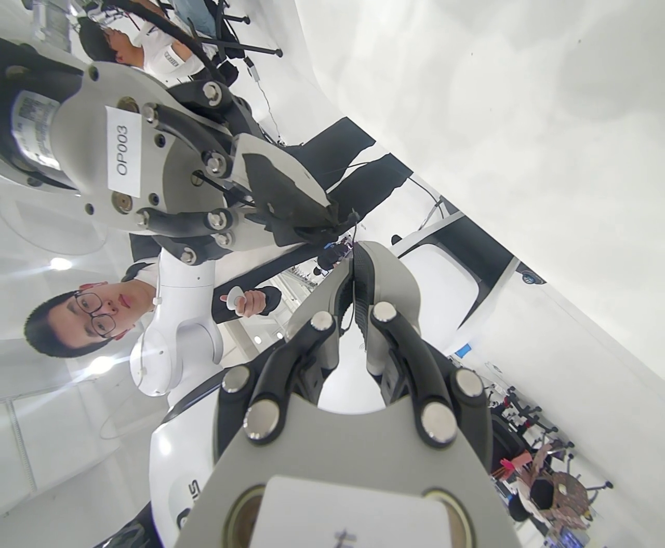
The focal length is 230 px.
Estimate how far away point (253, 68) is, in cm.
289.0
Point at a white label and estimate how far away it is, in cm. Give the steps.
Pixel: (123, 126)
Edge pixels: (124, 110), (124, 193)
Apparent size = 193 − 110 = 83 px
Real size ≈ 3.5 cm
Distance from the camera = focal length × real size ÷ apparent size = 230 × 3.5 ÷ 83 = 9.7 cm
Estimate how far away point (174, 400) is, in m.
0.404
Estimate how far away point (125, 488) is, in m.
3.571
